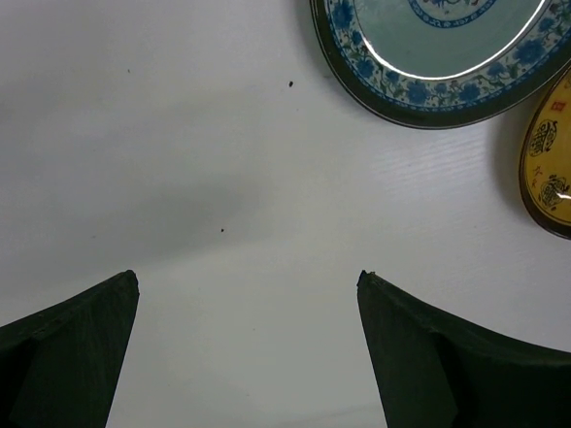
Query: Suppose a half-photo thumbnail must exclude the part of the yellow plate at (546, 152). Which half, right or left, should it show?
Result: left
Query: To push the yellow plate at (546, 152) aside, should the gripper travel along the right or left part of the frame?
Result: right
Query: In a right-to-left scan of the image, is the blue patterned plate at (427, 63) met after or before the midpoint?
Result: before
